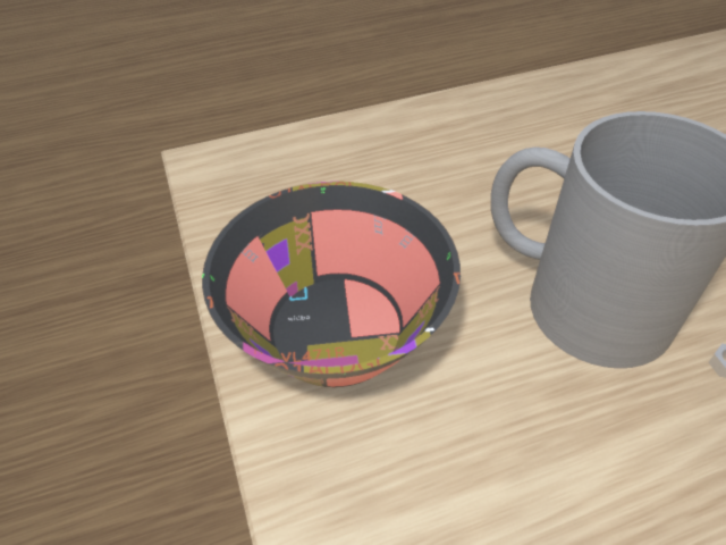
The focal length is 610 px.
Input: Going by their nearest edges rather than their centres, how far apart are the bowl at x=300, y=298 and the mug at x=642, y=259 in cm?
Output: 3.7
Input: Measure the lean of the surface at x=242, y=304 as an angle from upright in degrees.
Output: 26
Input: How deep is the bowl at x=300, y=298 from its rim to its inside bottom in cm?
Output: 5.2
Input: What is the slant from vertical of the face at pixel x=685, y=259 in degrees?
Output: 0
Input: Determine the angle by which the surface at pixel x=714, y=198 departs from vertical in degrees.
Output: 0
